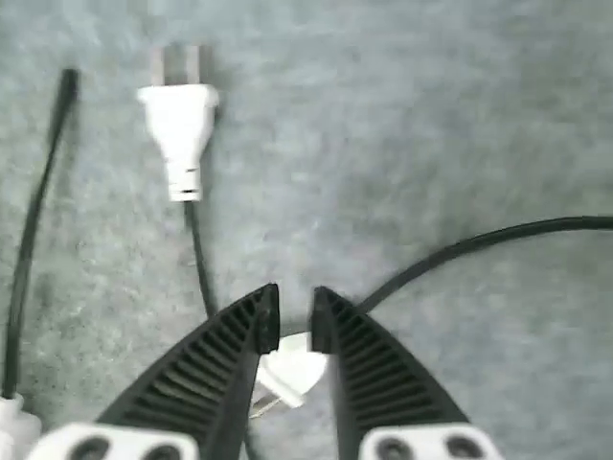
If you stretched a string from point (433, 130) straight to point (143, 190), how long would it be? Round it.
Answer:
0.11 m
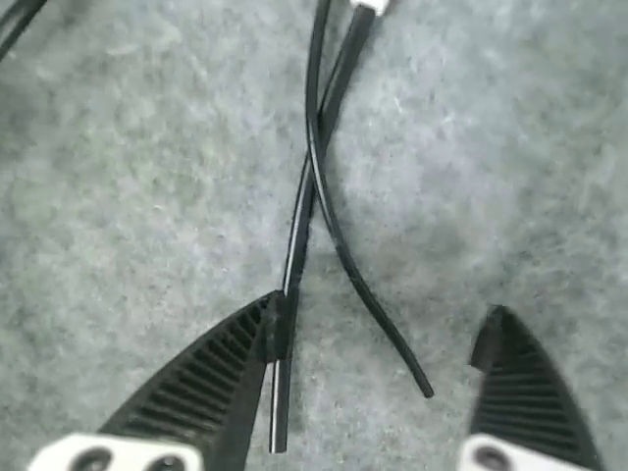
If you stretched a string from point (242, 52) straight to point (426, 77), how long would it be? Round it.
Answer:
0.05 m
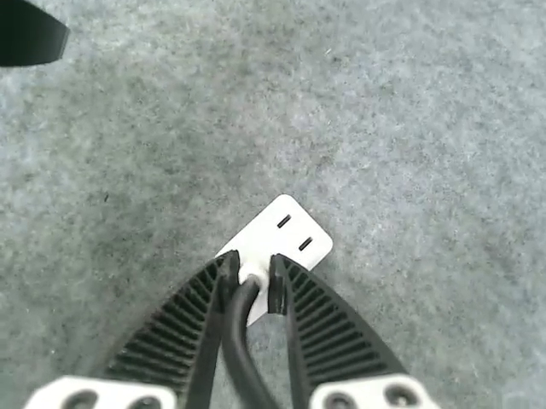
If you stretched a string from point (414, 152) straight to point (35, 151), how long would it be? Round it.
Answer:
0.18 m
